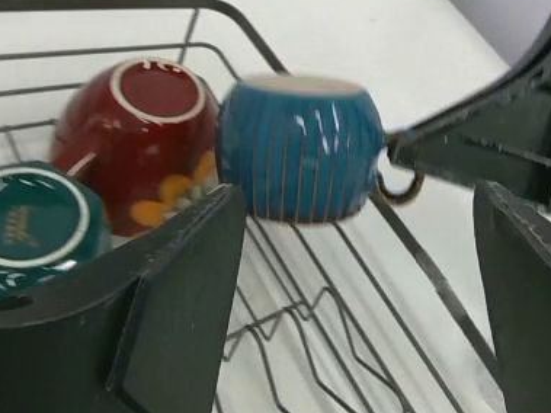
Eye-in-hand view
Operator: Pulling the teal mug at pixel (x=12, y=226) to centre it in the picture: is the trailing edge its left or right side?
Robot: Left.
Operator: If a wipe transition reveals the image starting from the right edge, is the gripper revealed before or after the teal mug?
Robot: Before.
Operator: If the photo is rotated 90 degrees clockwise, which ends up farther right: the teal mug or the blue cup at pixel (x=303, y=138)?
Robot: The blue cup.
